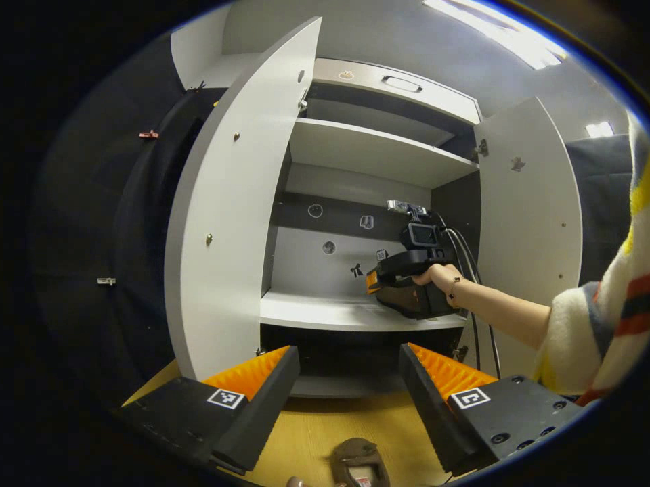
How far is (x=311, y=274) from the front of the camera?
0.66m

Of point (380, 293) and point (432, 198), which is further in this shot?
point (432, 198)

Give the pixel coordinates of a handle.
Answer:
(401, 83)

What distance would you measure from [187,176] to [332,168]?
1.967ft

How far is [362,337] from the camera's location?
2.120 ft

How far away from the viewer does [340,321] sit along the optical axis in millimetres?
411

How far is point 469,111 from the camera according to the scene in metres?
0.42

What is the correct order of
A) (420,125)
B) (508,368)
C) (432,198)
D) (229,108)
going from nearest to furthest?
1. (229,108)
2. (508,368)
3. (420,125)
4. (432,198)

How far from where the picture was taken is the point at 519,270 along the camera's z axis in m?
0.28

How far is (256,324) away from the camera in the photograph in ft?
1.16

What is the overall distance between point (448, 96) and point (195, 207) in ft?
2.32

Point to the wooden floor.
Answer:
(316, 433)

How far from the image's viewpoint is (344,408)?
16.60 inches

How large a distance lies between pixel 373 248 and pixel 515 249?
431mm

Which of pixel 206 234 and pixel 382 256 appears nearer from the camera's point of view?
pixel 206 234

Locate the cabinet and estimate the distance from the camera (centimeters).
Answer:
[350,223], 67.2 centimeters

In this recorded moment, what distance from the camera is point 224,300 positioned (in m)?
0.21

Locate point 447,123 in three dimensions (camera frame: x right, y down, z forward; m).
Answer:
(0.343, -0.407, 0.468)

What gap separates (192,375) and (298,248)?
0.55 metres

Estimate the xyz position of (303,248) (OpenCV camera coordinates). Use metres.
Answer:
(-0.066, 0.017, 0.663)
